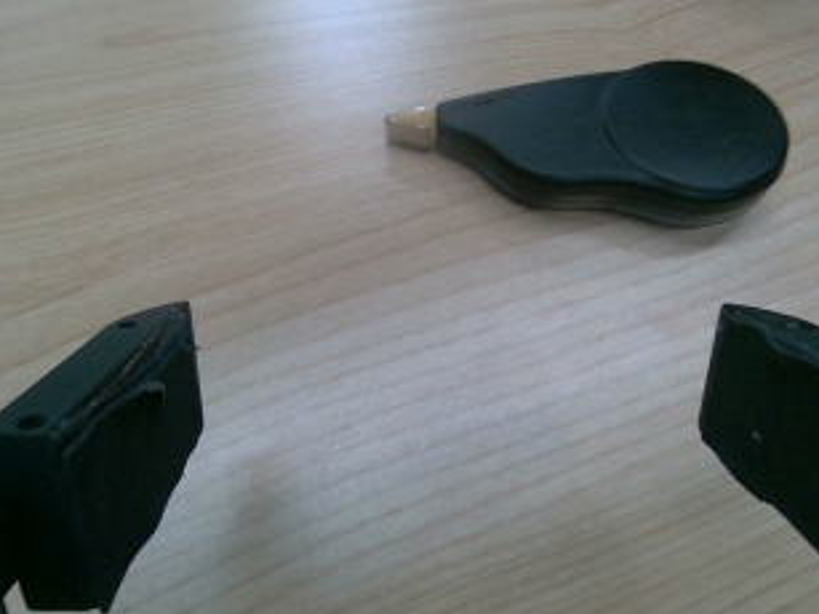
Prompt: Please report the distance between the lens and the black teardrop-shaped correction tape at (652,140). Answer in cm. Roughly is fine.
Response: Maybe 15 cm.

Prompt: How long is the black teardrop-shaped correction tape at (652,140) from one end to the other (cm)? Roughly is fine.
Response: Best guess, 10 cm.

